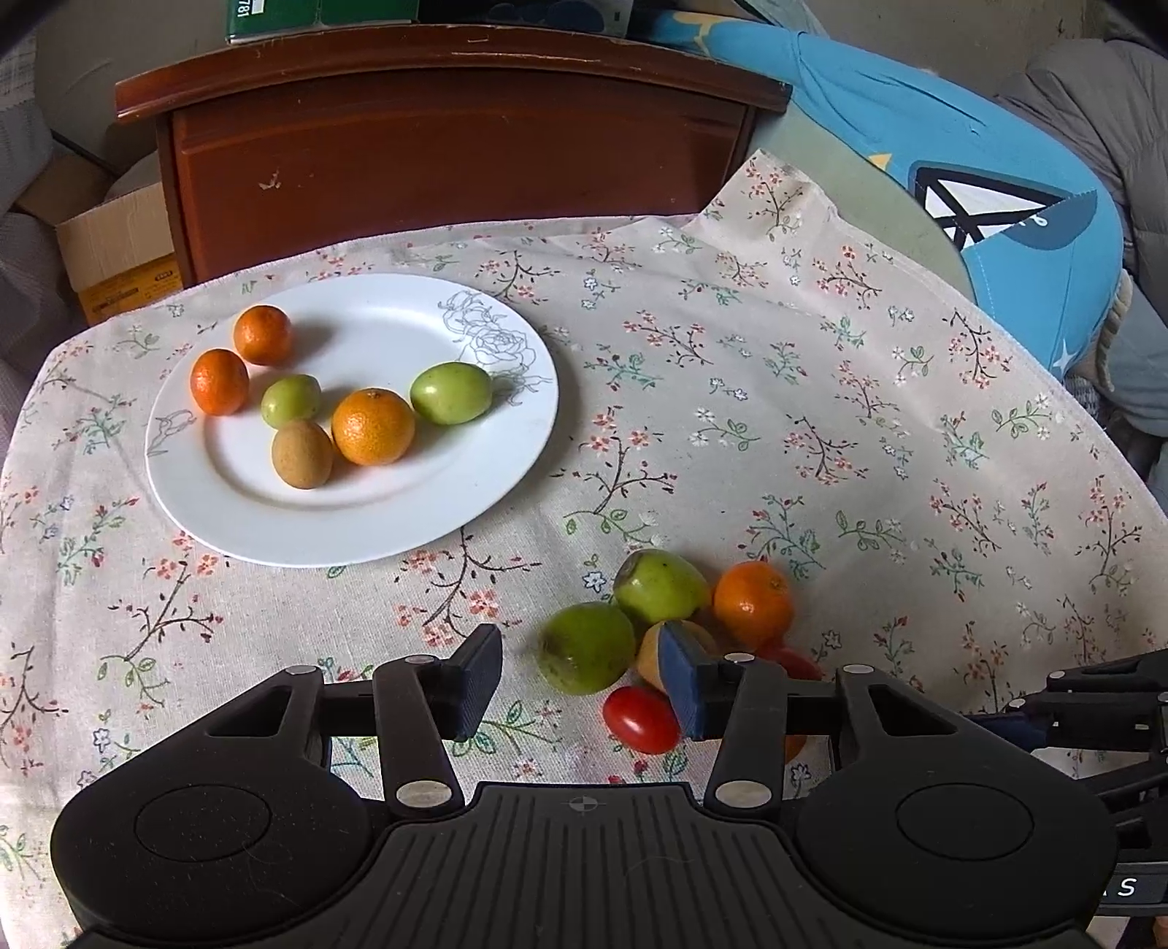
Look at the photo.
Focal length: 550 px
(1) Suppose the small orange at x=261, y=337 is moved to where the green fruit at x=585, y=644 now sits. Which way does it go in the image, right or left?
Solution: right
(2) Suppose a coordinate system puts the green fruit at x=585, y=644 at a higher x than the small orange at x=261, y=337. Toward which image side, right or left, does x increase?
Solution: right
